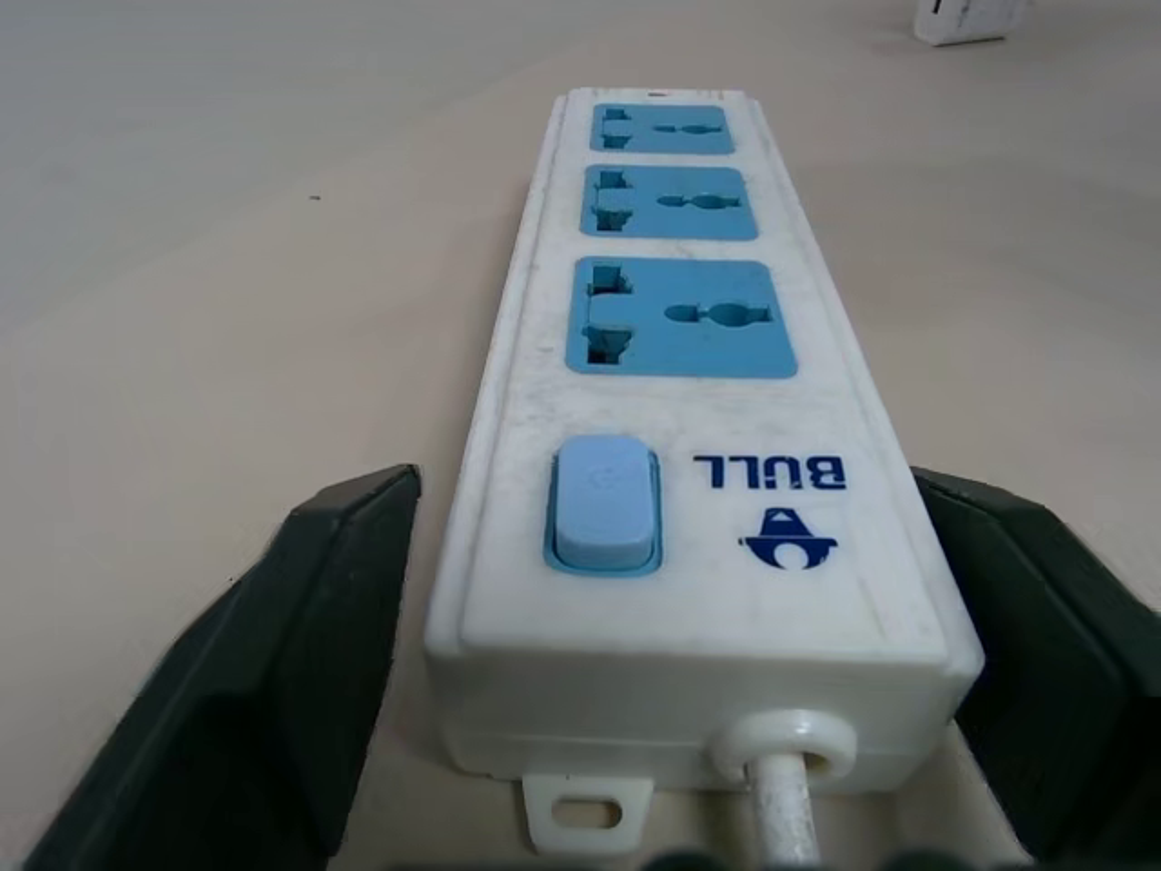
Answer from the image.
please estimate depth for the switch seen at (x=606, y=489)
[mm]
It's about 80 millimeters away.
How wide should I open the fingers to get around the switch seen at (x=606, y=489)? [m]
roughly 0.011 meters
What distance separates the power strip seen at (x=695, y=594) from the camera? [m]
Roughly 0.074 meters.
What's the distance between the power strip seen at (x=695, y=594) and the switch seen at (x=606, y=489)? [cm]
Just about 1.5 centimeters.
